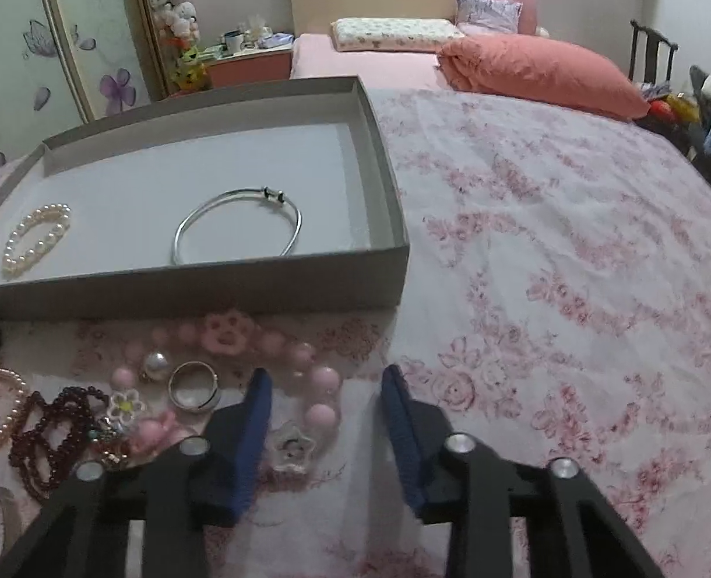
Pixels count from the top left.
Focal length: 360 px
(1) Compute the depth of the point at <428, 49> in camera coordinates. In m, please.
Solution: 1.400 meters
(2) What is the direct line distance between the point at <428, 49> and the point at <282, 508> (m)?
Solution: 1.814 meters
(3) Camera distance of the point at <263, 402> (m)?
Solution: 0.105 meters
(4) Camera distance of the point at <118, 183> (m)?
Solution: 0.222 meters
(5) Distance of the point at <439, 246> from the lens (m)?
Solution: 0.174 meters
